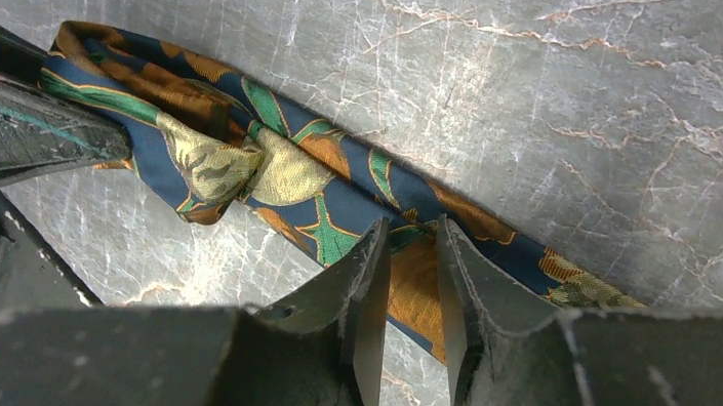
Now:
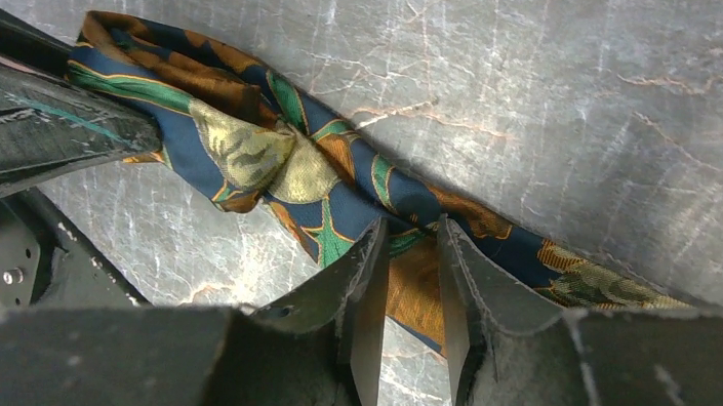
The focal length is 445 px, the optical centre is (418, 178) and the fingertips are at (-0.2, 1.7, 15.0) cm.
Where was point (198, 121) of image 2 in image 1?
[165, 133]
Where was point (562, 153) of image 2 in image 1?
[495, 190]
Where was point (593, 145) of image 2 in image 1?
[523, 185]
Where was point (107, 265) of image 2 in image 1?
[55, 257]
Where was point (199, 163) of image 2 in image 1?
[166, 173]
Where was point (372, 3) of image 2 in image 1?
[331, 31]
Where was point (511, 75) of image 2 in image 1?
[454, 114]
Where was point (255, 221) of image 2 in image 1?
[208, 228]
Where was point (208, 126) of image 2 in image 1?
[175, 139]
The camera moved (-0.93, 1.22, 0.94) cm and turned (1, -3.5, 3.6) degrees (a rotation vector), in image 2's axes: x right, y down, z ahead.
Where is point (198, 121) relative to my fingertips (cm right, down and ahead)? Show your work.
Same point in image 1: (165, 133)
Lens distortion: small
Without the rotation = (165, 133) rotated by (-1, 3.5, -3.6) degrees = (198, 157)
Parallax in y = 157 - 121 = 36 px
Pixels from centre = 157 - 178 = -21 px
Depth = (focal length * move down - pixels from centre * move ahead) / parallax = (445 * 1.22 - (-21) * 0.94) / 36 = (542.9 - (-19.74)) / 36 = 562.64 / 36 = 15.6 cm
Right of the camera = (x - centre x) * depth / focal length = (198 - 418) * 15.6 / 445 = -7.7 cm
Down from the camera = (y - centre y) * depth / focal length = (121 - 178) * 15.6 / 445 = -2.0 cm
From the fingertips = (right, down, depth) - fingertips = (-7.7, -2.0, 15.6) - (-0.2, 1.7, 15.0) = (-7.5, -3.7, 0.6) cm
If I closed now, would that point be between the fingertips? no
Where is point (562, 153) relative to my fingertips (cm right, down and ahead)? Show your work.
Same point in image 1: (495, 190)
Lens distortion: small
Without the rotation = (495, 190) rotated by (-1, 3.5, -3.6) degrees = (524, 192)
Parallax in y = 192 - 153 = 39 px
Pixels from centre = 192 - 178 = 14 px
Depth = (focal length * move down - pixels from centre * move ahead) / parallax = (445 * 1.22 - 14 * 0.94) / 39 = (542.9 - 13.16) / 39 = 529.74 / 39 = 13.6 cm
Right of the camera = (x - centre x) * depth / focal length = (562 - 418) * 13.6 / 445 = 4.4 cm
Down from the camera = (y - centre y) * depth / focal length = (153 - 178) * 13.6 / 445 = -0.8 cm
From the fingertips = (right, down, depth) - fingertips = (4.4, -0.8, 13.6) - (-0.2, 1.7, 15.0) = (4.6, -2.5, -1.4) cm
If I closed now, would that point be between the fingertips? no
